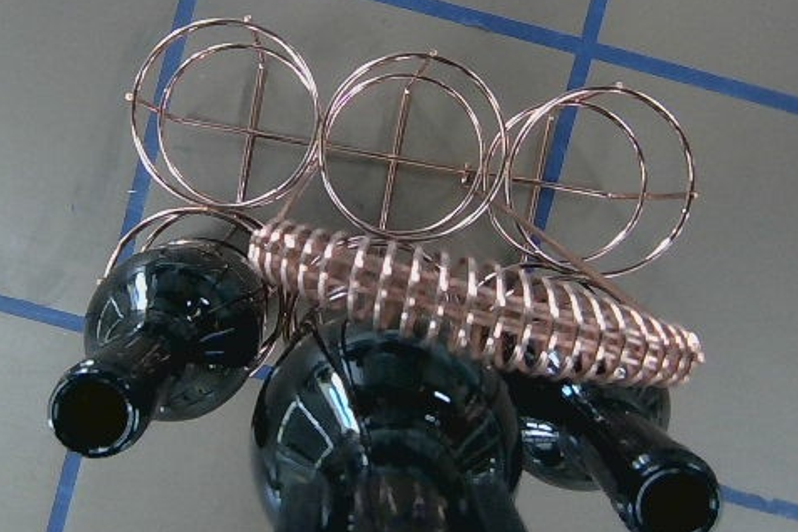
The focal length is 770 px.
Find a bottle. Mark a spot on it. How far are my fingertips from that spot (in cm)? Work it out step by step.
Where the fingertips would meet: at (393, 529), depth ≈ 16.0 cm
Bottle: at (176, 315), depth ≈ 29.0 cm
Ahead = object depth - fingertip depth = 29.0 - 16.0 = 13.0 cm
Right of the fingertips ≈ -7.3 cm
Down from the fingertips ≈ -3.2 cm
Straight-line distance = √(ahead² + right² + down²) = √(13.0² + (-7.3)² + (-3.2)²) = 15.2 cm
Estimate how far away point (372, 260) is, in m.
0.149
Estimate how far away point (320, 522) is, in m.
0.136
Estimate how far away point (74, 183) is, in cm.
46.8
